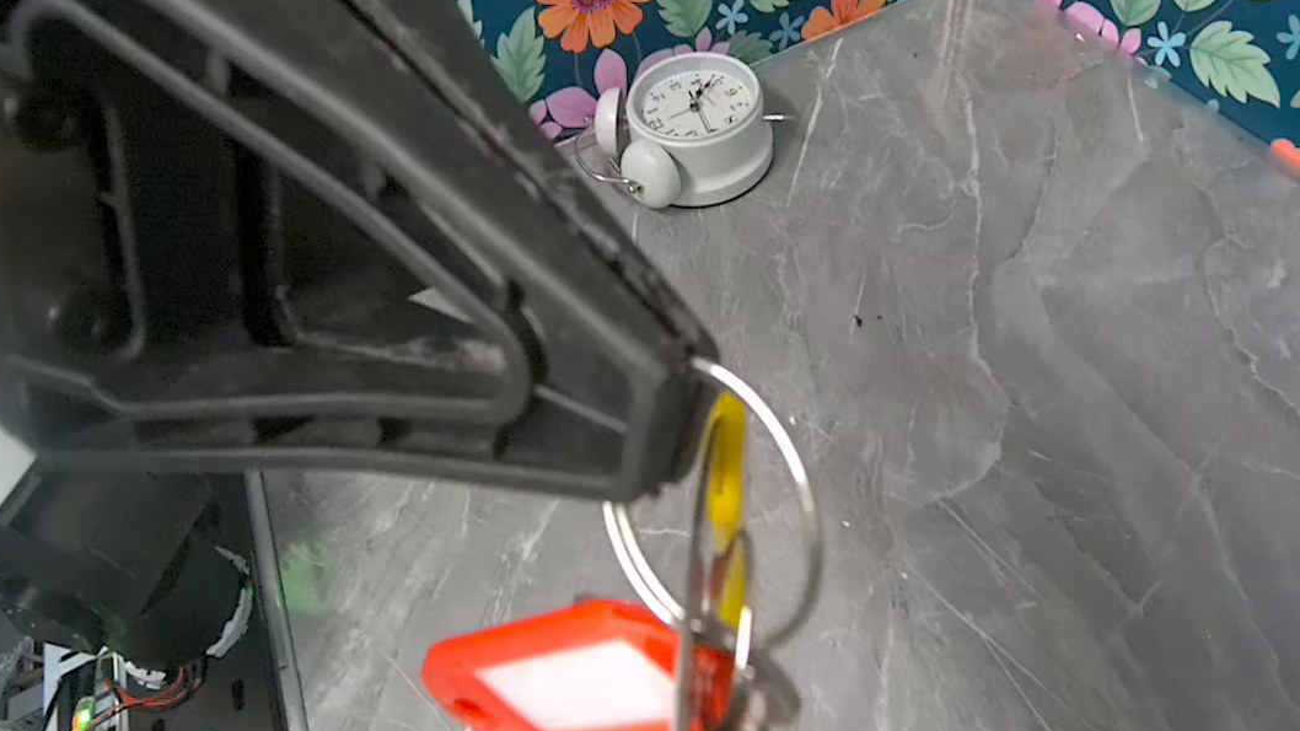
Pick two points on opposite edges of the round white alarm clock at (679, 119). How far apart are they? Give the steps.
Real span ≈ 12.0 cm
Opposite edges: (665, 59), (701, 205)
Span in the image = √((701 - 665)² + (205 - 59)²) = 150 px
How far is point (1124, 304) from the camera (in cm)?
53.1
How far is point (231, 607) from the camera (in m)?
0.443
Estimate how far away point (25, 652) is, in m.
0.452
